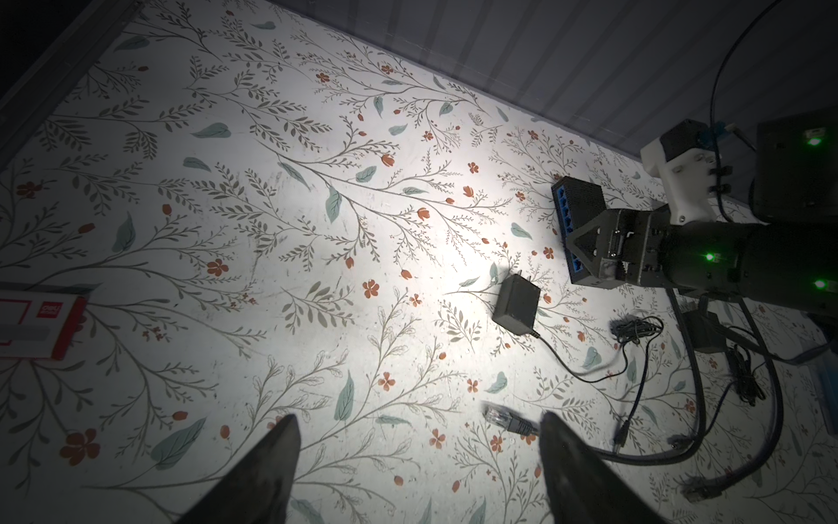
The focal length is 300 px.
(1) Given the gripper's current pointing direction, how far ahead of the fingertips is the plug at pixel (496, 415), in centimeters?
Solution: 12
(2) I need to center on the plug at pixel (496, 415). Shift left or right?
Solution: right
